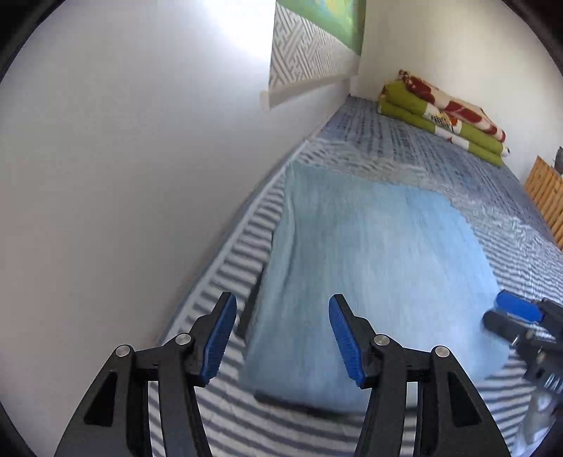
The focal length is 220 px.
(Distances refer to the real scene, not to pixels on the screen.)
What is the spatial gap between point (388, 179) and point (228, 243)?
0.47 meters

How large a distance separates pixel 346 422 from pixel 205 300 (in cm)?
28.4

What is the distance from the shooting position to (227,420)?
0.687 ft

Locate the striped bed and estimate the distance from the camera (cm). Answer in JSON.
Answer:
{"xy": [405, 158], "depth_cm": 65.8}

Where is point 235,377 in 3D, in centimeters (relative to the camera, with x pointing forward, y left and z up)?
(25.3, 6.1, -18.8)

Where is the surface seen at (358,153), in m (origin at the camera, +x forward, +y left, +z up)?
(0.654, -0.260, 0.286)

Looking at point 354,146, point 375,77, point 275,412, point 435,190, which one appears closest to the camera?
point 275,412

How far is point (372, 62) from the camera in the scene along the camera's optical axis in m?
1.13

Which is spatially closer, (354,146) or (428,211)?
(428,211)

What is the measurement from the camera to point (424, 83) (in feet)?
2.59

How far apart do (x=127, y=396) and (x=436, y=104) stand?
4.737 ft

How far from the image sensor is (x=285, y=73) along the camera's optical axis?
277 millimetres

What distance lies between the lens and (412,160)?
658mm

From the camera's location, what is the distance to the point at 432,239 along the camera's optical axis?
22.5 cm

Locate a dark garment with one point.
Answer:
[252, 309]

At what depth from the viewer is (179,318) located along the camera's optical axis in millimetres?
307

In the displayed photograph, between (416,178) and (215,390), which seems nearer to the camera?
(215,390)

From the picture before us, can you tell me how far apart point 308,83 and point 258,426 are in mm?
612

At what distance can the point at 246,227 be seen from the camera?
0.43 m
